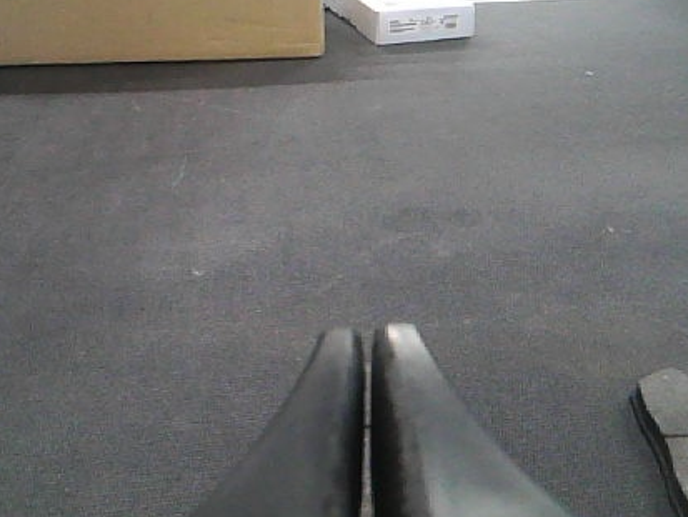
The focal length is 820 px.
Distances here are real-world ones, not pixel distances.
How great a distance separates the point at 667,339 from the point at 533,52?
0.665 metres

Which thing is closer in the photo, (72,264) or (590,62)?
(72,264)

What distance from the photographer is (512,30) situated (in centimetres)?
115.3

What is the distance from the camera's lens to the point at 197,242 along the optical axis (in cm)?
57.0

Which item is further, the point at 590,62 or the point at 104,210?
the point at 590,62

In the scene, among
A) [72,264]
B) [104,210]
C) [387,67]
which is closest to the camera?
[72,264]

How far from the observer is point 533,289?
0.500m

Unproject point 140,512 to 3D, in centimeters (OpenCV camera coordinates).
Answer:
(-8.3, 10.3, 35.3)

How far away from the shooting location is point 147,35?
1002 mm

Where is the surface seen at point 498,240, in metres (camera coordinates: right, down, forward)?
(0.105, -0.012, 0.559)

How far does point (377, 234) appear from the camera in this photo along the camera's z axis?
572 mm

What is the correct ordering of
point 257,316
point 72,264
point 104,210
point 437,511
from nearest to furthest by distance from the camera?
1. point 437,511
2. point 257,316
3. point 72,264
4. point 104,210

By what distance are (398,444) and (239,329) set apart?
38.4cm

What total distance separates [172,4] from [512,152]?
50.0cm

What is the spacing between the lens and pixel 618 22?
1185 mm

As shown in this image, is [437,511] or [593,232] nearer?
[437,511]

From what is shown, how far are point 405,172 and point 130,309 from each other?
27.2 centimetres

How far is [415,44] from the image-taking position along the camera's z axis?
3.558ft

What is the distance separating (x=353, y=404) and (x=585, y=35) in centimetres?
110.8

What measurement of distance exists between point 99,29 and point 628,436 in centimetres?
82.7

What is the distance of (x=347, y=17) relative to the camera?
1222 millimetres

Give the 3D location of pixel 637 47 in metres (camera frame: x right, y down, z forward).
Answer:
(0.381, -0.273, 1.042)

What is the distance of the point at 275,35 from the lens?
1.013m
